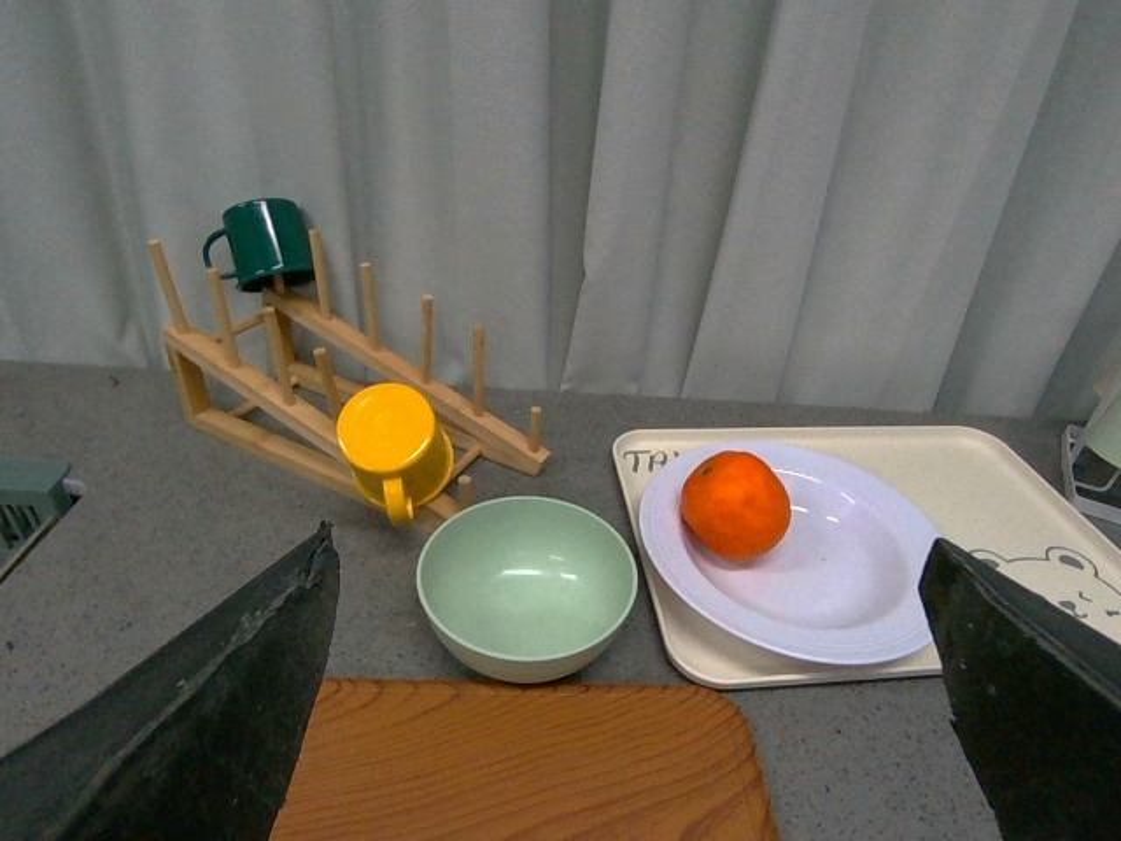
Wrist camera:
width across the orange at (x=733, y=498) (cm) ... 7.7
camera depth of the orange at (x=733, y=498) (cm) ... 48.1
